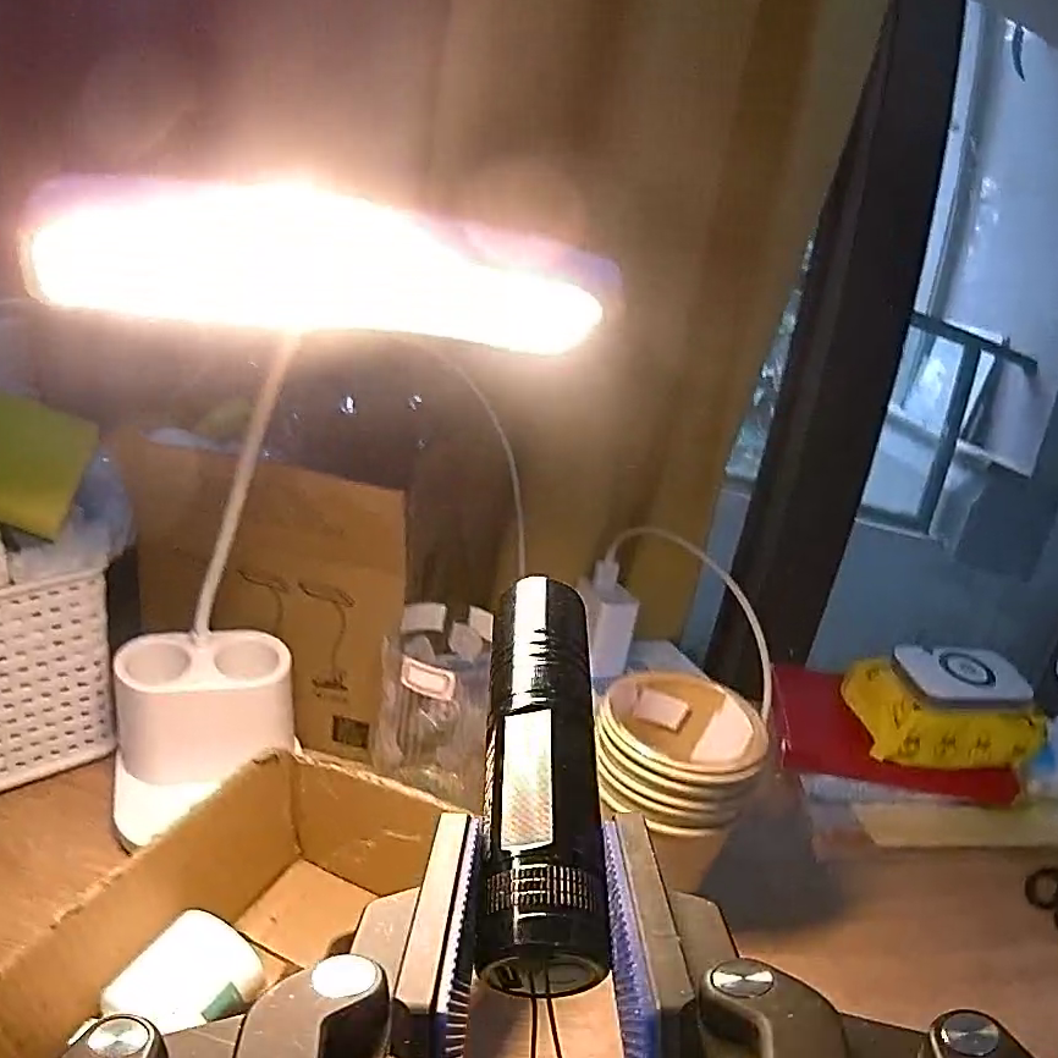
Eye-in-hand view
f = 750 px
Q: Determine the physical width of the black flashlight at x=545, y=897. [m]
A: 0.018 m.
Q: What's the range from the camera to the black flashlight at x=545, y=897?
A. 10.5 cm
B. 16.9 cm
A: A
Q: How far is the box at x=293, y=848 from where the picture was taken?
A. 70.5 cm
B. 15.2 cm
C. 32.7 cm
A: C
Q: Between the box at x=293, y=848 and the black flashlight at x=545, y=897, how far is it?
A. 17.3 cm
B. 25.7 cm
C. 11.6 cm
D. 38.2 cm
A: B
